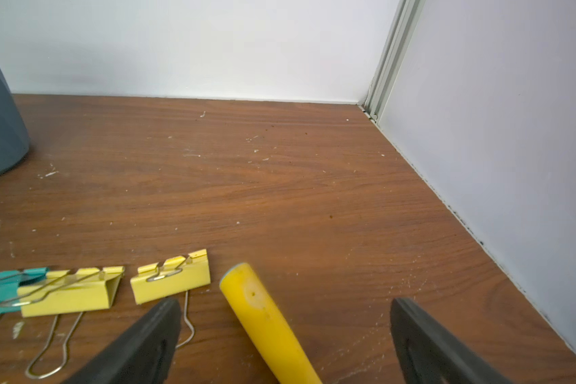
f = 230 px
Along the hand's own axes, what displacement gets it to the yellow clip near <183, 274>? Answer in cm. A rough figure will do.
Left 7 cm / down 5 cm / forward 6 cm
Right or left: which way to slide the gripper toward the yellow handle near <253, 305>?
Left
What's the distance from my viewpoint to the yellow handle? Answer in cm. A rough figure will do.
15 cm
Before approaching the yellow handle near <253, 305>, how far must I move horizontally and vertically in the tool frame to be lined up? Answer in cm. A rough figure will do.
Left 2 cm / down 4 cm
